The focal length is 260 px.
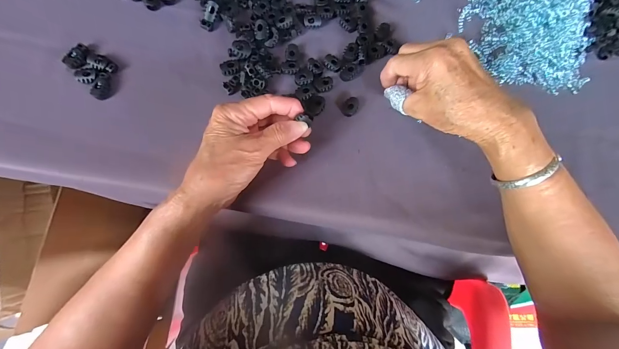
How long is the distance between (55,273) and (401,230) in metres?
0.612

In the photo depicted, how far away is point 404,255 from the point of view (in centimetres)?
36.3

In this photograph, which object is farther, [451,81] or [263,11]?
[263,11]

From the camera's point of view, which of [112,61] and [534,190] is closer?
[534,190]

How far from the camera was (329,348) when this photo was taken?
235 mm

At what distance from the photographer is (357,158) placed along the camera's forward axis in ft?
1.004

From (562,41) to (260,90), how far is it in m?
0.386

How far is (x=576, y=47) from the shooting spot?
13.54 inches

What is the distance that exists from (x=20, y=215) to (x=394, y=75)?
0.798 metres

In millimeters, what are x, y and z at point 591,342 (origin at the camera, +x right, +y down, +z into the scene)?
(237, 140, 222)

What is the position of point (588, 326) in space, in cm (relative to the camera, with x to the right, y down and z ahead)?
(23.7, 12.9, 22.5)

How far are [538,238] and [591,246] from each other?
3.4 cm

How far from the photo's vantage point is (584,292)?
22.6 cm

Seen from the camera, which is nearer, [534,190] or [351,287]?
[534,190]

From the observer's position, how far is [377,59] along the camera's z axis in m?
0.322

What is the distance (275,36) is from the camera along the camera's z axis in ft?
1.013

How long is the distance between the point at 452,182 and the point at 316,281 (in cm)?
19.0

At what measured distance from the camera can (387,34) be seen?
1.084ft

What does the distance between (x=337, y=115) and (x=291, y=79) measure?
0.228ft

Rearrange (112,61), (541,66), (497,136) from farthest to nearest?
(541,66) > (112,61) > (497,136)

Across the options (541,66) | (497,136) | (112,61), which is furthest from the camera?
(541,66)

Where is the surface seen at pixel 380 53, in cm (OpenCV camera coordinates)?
(8.7, -14.8, 32.4)

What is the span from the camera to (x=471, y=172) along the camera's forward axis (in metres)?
0.294
